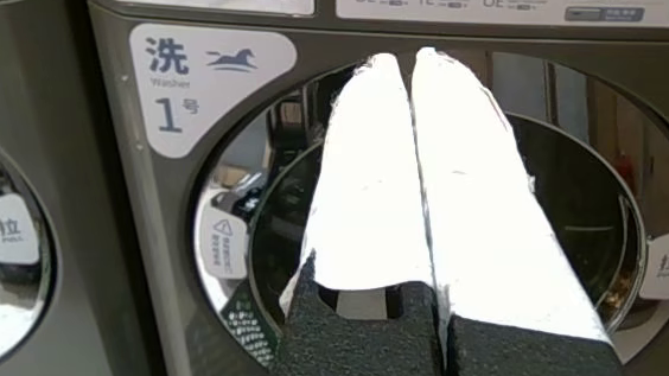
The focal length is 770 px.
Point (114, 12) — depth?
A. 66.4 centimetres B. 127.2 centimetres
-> A.
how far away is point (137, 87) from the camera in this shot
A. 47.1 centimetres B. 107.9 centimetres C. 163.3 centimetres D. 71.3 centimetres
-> D.
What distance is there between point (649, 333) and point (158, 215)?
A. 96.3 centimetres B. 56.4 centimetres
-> B.
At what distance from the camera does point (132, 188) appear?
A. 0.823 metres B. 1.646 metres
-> A.
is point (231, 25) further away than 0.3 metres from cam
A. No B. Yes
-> B.
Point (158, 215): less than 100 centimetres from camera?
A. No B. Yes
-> B.
